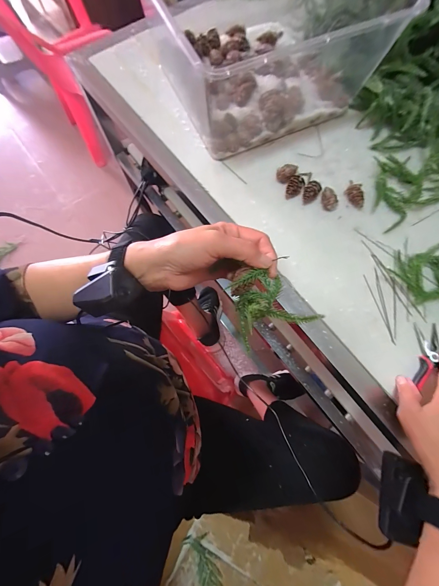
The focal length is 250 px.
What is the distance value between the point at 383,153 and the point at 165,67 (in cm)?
40.1

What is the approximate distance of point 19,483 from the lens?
0.14 meters

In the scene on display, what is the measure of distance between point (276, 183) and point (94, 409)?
37.8 cm

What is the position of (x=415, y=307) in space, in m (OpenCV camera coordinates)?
(0.270, 0.020, 0.344)

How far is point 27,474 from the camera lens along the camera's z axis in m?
0.15

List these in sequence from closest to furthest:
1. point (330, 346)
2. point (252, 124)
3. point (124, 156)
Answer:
point (330, 346) → point (252, 124) → point (124, 156)

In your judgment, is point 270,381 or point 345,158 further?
point 270,381

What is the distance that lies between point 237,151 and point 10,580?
1.572 feet

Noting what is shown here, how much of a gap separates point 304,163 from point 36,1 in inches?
81.13

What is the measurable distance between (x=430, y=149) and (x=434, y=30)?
0.520 feet

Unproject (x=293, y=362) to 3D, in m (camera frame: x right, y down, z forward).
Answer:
(0.156, 0.148, 0.530)

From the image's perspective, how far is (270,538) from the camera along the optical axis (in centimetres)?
49.8

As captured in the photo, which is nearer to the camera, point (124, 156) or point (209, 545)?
point (124, 156)

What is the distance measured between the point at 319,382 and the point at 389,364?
0.23m

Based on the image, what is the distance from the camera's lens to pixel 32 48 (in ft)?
2.67

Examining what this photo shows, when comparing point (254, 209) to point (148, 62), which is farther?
point (148, 62)

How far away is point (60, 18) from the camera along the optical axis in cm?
138.9

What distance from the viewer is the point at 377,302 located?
1.137ft

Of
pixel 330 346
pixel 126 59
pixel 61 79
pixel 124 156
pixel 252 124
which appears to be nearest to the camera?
pixel 330 346

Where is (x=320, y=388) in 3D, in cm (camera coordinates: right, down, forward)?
(21.2, 20.1, 52.6)

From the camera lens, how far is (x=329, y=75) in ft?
1.35

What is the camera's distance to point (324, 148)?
41.4 centimetres

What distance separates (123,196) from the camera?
4.050 ft
